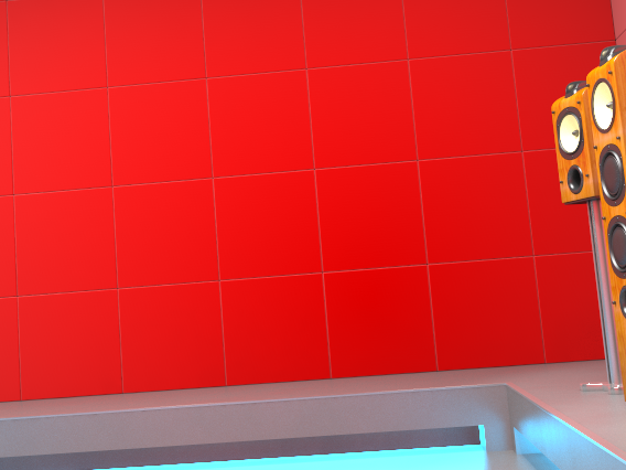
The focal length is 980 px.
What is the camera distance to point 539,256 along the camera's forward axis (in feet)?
15.3

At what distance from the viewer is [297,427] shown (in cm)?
387

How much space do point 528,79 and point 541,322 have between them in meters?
1.16

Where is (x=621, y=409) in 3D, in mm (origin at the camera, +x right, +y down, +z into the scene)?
(874, 493, 2838)

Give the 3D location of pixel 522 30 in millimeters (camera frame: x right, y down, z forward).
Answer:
(1022, -995, 4719)

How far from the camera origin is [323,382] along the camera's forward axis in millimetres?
4525

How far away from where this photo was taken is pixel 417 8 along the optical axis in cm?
475

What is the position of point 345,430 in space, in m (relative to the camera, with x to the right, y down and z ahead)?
(0.13, 0.76, 3.86)

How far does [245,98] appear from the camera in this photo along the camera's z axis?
15.7 feet

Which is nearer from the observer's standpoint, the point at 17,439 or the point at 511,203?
the point at 17,439

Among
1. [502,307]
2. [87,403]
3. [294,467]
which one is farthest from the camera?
[502,307]

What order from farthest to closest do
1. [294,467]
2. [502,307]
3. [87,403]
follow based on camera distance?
[502,307] > [87,403] > [294,467]

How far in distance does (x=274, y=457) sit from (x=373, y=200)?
1.33 m

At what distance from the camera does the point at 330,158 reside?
473cm

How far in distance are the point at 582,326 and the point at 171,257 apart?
6.46 ft

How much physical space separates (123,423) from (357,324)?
1.27 meters

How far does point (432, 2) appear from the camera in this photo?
4.75 meters

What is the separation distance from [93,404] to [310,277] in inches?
45.7

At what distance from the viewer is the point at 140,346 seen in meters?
4.73

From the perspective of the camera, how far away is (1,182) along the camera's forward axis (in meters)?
4.82

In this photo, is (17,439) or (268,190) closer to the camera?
(17,439)

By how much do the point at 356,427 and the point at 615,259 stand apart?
138cm

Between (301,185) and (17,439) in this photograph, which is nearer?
(17,439)
